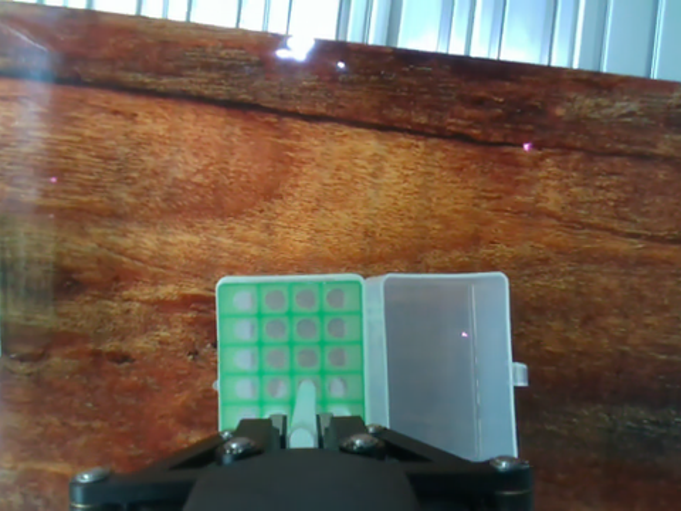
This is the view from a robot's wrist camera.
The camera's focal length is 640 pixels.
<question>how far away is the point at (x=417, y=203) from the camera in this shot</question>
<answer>In camera coordinates, the point at (x=417, y=203) has a depth of 50.3 centimeters.</answer>
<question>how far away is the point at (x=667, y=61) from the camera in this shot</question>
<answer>In camera coordinates, the point at (x=667, y=61) has a depth of 51.2 centimeters.</answer>
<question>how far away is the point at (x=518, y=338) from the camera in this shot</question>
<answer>In camera coordinates, the point at (x=518, y=338) has a depth of 50.4 centimeters.</answer>
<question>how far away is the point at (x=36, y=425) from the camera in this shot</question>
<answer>In camera coordinates, the point at (x=36, y=425) has a depth of 49.4 centimeters.</answer>
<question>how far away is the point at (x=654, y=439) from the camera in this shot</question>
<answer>In camera coordinates, the point at (x=654, y=439) has a depth of 50.5 centimeters.</answer>
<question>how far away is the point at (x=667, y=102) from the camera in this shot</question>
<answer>In camera coordinates, the point at (x=667, y=102) has a depth of 51.0 centimeters.</answer>
